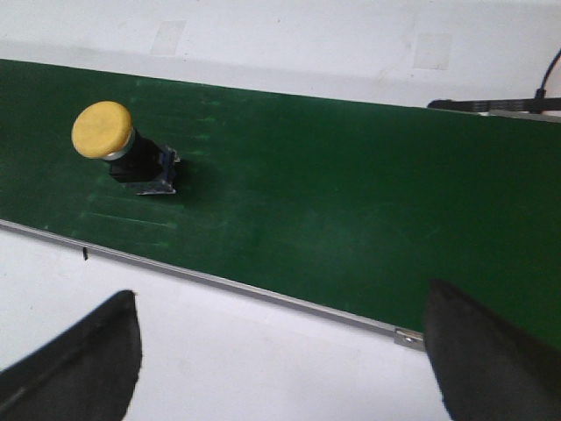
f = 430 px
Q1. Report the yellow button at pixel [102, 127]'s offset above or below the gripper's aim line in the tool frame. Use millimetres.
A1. up by 22

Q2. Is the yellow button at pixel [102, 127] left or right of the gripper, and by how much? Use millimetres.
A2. left by 106

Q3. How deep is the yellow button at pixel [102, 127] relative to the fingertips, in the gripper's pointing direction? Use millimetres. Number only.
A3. 151

